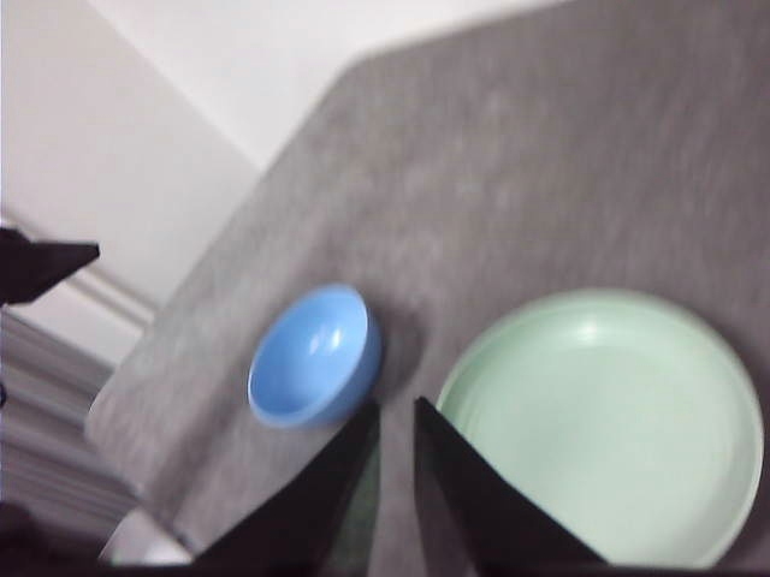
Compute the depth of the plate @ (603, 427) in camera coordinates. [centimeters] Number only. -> 34.4
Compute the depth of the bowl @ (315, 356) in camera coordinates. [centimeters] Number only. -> 53.7
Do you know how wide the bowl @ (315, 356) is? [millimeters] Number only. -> 132
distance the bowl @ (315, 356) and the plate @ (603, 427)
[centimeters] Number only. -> 28.6
